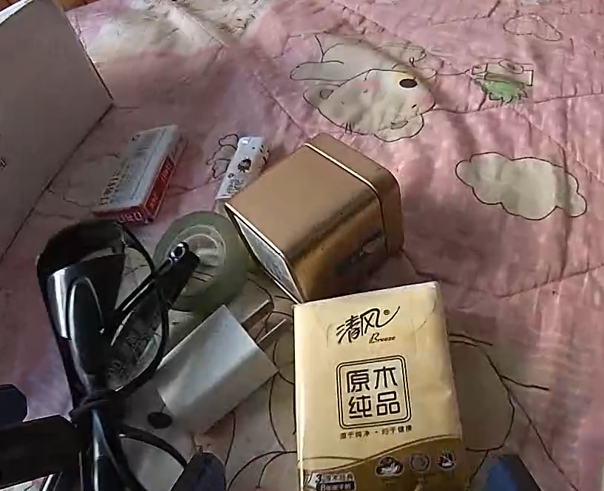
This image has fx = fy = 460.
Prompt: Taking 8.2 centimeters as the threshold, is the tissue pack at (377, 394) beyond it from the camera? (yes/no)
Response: yes

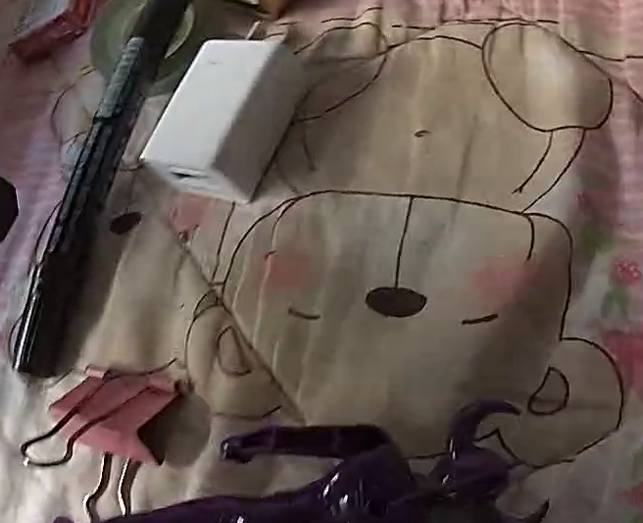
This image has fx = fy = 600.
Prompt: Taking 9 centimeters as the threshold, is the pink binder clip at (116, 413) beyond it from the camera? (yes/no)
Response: yes

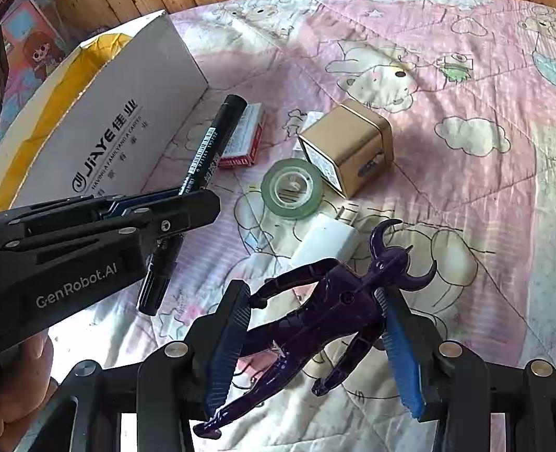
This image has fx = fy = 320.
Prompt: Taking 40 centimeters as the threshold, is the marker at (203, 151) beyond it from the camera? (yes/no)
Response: no

